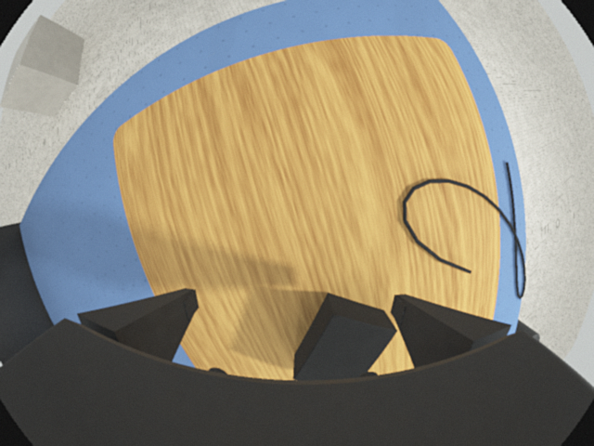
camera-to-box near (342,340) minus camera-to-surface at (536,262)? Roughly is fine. -68 cm
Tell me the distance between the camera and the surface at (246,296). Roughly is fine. 14 cm
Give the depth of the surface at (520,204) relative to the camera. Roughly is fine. 13 cm
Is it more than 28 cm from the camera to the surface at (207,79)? no
